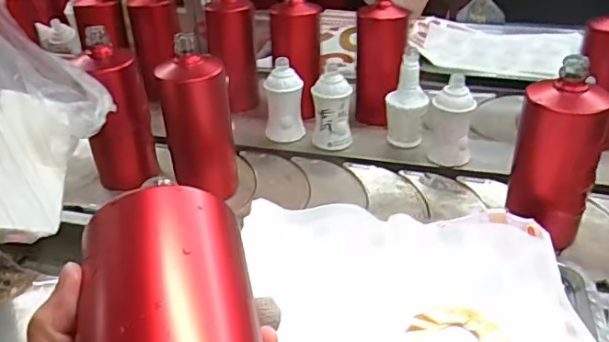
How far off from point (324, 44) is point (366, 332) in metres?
0.916

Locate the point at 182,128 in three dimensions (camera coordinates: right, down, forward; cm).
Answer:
(-15.0, -5.3, 66.8)

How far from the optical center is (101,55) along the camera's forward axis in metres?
0.676

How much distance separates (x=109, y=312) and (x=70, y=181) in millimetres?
582

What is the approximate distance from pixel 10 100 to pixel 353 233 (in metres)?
0.376

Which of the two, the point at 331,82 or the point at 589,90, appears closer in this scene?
the point at 589,90

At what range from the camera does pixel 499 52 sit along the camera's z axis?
113.1 centimetres

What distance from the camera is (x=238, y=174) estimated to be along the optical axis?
758 mm

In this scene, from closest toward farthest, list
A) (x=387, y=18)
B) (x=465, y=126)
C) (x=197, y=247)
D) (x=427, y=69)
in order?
(x=197, y=247), (x=465, y=126), (x=387, y=18), (x=427, y=69)

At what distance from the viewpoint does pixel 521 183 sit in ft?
1.995

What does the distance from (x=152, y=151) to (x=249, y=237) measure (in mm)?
261

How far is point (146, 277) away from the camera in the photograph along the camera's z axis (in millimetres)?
253

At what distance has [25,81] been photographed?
0.556 metres

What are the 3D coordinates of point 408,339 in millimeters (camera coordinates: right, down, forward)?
(91, 147, 474)

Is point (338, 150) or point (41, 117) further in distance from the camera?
point (338, 150)

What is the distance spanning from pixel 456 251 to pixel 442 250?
0.60 inches

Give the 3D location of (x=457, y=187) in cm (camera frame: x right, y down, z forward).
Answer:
(20.2, 2.1, 71.6)

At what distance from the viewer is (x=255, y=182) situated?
0.751m

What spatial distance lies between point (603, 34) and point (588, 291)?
44.3 centimetres

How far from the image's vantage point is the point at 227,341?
240 millimetres

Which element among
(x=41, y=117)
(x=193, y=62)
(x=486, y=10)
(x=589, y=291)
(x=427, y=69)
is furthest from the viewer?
(x=486, y=10)

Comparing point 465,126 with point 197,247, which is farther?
point 465,126

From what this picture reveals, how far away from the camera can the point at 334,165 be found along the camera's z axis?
77.5 cm
